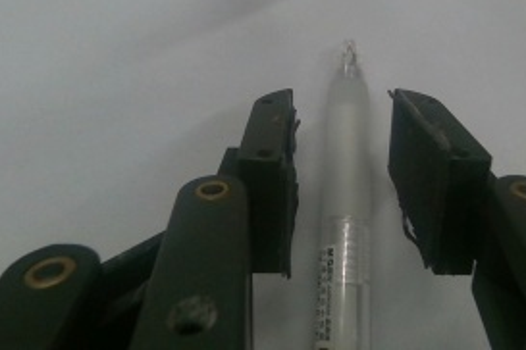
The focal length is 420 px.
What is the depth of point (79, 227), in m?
0.100
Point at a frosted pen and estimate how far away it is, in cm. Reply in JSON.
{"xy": [336, 331], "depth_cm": 8.5}
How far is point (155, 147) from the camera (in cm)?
11.1
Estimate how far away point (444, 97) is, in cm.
12.5
